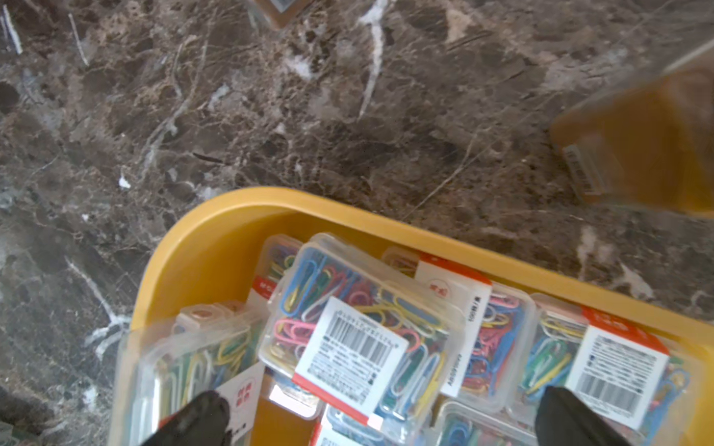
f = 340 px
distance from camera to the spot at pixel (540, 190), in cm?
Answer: Roughly 15.9 centimetres from the viewpoint.
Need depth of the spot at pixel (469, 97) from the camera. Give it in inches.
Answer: Somewhere near 6.4 inches.
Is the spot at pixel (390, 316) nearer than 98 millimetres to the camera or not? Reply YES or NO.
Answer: NO
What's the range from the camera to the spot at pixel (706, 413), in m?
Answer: It's 0.131 metres away.
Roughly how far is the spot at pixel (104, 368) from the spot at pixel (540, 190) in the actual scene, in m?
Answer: Just about 0.261 metres.
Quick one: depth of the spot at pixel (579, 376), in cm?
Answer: 13.7 centimetres, roughly.
